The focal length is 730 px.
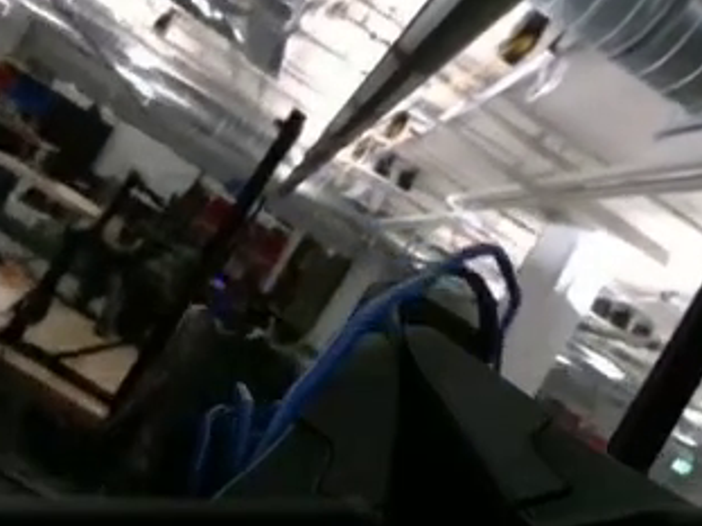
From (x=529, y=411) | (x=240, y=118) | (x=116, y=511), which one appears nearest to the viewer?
(x=116, y=511)

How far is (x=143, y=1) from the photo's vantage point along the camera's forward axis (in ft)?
16.531

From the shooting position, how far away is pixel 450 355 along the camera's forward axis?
3.70 inches

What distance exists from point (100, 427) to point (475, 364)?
2.069 metres

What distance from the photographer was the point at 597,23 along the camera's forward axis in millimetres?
2621

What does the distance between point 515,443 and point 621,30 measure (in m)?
2.831

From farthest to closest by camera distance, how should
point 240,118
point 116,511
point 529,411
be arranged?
point 240,118
point 529,411
point 116,511

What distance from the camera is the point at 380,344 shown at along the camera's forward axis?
99 mm

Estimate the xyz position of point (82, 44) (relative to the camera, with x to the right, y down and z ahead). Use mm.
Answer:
(-1889, -1537, 4994)

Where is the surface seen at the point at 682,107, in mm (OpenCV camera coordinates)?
(1291, -609, 2869)

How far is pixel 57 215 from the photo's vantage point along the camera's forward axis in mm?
4303

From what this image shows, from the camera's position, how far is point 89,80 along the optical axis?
4984mm

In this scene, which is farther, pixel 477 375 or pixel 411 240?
pixel 411 240

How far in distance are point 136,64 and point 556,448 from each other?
17.674ft

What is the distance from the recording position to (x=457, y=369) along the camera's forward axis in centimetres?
8.9

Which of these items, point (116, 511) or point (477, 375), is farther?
point (477, 375)

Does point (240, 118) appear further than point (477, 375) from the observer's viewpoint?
Yes

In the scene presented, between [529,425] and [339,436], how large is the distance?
0.019 meters

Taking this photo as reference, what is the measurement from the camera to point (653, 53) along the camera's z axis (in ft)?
8.593

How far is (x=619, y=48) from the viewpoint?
8.814 feet

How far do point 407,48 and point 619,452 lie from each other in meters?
2.460

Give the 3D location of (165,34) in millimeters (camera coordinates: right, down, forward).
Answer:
(-1316, -1617, 5074)

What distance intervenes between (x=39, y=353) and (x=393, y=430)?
2259mm
